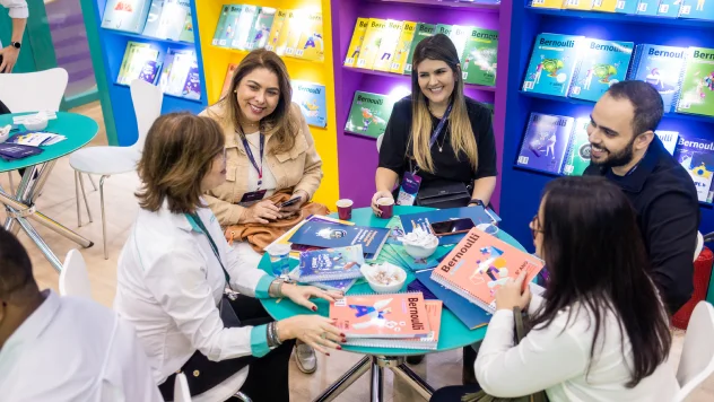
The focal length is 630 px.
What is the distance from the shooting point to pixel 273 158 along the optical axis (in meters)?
3.08

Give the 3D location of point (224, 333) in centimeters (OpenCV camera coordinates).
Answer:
(-43, 43, 205)

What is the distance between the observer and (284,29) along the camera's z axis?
448cm

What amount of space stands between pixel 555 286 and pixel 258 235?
1593mm

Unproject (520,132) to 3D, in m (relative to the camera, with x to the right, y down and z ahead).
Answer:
(1.00, -0.42, 3.85)

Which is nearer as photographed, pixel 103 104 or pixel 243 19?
pixel 243 19

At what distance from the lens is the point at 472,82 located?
149 inches

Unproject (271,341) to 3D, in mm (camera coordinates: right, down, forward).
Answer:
(-278, 459, 2041)

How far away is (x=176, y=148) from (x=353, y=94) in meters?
2.46

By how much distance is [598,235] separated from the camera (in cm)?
154

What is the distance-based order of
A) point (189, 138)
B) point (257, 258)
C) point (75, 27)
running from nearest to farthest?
point (189, 138)
point (257, 258)
point (75, 27)

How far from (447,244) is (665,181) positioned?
819 millimetres

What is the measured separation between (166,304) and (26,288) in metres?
0.57

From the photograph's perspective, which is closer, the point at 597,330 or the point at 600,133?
the point at 597,330

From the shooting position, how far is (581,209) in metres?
1.54

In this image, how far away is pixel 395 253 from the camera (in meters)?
2.44

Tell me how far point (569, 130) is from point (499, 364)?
2.41 m

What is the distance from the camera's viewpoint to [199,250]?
2096 mm

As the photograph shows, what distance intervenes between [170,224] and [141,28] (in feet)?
12.2

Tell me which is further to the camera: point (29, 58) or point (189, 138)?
point (29, 58)

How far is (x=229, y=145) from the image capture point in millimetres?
2941

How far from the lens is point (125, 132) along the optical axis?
5.72 meters

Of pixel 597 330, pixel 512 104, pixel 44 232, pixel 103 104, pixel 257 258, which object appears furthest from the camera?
pixel 103 104
